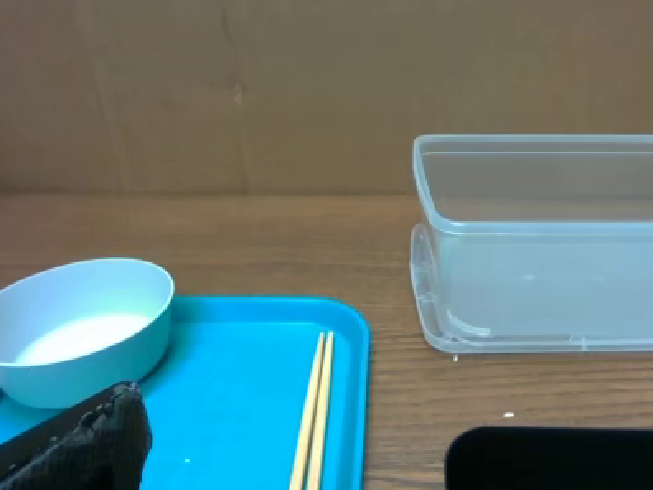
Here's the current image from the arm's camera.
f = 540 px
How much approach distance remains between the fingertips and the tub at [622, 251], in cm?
Still 24.6cm.

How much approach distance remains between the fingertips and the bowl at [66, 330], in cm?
Still 24.5cm.

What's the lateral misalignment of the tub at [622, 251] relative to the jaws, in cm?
Roughly 14.7cm to the right.

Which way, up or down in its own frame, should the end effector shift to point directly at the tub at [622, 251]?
For pointing at the tub at [622, 251], the required vertical shift in the gripper's frame is down.

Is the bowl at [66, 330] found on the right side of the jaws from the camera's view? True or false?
false

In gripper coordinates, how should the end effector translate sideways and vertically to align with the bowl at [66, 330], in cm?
It's 24.6cm to the left and 16.7cm down in the gripper's frame.

